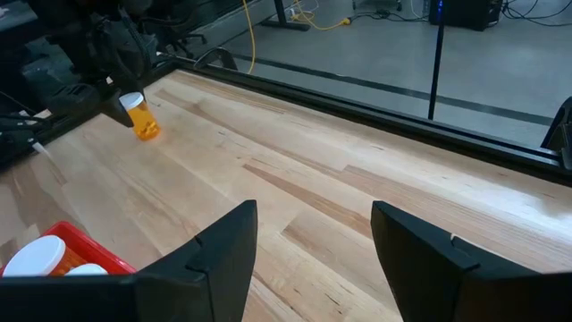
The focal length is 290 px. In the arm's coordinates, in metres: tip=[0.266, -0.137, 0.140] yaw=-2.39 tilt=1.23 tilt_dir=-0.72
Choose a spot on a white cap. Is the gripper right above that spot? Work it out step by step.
White cap: pixel (34, 260)
Spot straight below the gripper: below the image
Offset right in the image ≈ -0.250 m
Offset up in the image ≈ 0.055 m
Image right, in the arm's axes = (cos(yaw), sin(yaw)) = (cos(-2.39), sin(-2.39)) = (-0.731, -0.683)
Image up, in the arm's axes = (-sin(yaw), cos(yaw)) = (0.683, -0.731)
Move = offset right × image right + offset up × image up = -0.250 × (-0.731, -0.683) + 0.055 × (0.683, -0.731) = (0.220, 0.131) m
Goal = tip + move = (0.266, -0.137) + (0.220, 0.131) = (0.486, -0.006) m
Distance to move = √(0.220² + 0.131²) = 0.256 m
Lined up (within 0.02 m)? 0.256 ≥ 0.02, so no
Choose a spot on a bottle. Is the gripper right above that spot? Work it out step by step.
Bottle: pixel (146, 126)
Spot straight below the gripper: below the image
Offset right in the image ≈ -0.282 m
Offset up in the image ≈ 0.315 m
Image right, in the arm's axes = (cos(yaw), sin(yaw)) = (cos(-2.39), sin(-2.39)) = (-0.731, -0.683)
Image up, in the arm's axes = (-sin(yaw), cos(yaw)) = (0.683, -0.731)
Move = offset right × image right + offset up × image up = -0.282 × (-0.731, -0.683) + 0.315 × (0.683, -0.731) = (0.421, -0.038) m
Goal = tip + move = (0.266, -0.137) + (0.421, -0.038) = (0.687, -0.175) m
Distance to move = √(0.421² + (-0.038)²) = 0.423 m
Lined up (within 0.02 m)? 0.423 ≥ 0.02, so no
